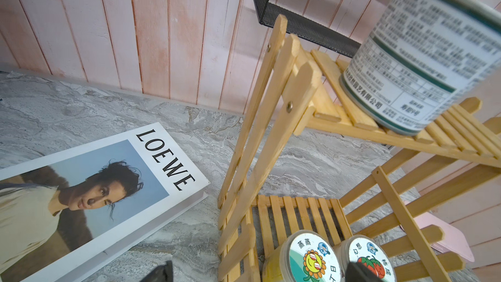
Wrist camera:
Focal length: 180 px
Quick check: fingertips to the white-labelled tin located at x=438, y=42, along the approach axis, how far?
4.8 cm.
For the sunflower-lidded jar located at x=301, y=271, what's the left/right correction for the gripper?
5.0 cm to the right.
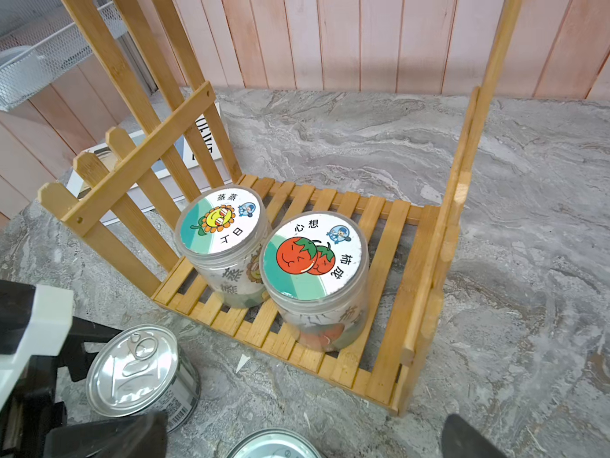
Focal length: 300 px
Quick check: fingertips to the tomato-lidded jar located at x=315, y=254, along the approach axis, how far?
14.0 cm.
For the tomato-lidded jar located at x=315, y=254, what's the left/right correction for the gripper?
0.8 cm to the right.
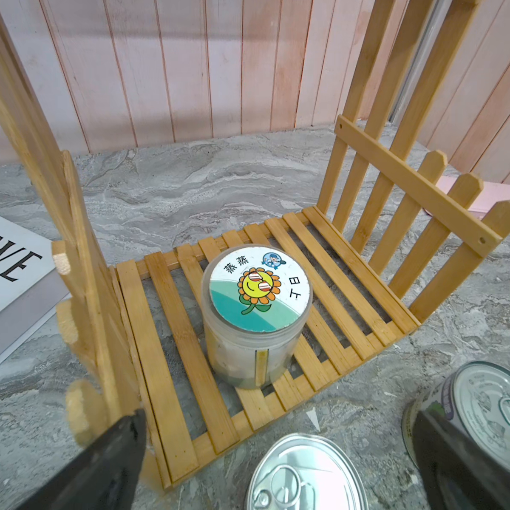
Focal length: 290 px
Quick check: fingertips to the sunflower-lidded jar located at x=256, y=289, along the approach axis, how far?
11.1 cm.
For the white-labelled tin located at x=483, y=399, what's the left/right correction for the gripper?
14.9 cm to the right.
